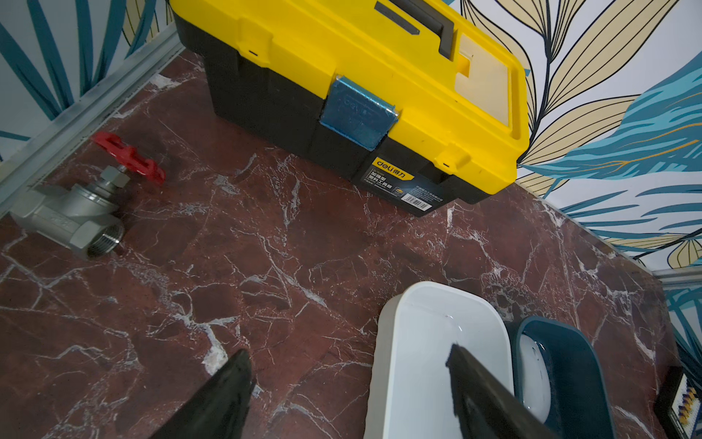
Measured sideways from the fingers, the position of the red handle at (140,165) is 19.7 centimetres left.
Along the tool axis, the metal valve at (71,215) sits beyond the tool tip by 12.7 centimetres.
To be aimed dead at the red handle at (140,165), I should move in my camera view up.
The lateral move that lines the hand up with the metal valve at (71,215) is 23.9 centimetres left.
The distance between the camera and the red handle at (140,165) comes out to 23.0 centimetres.
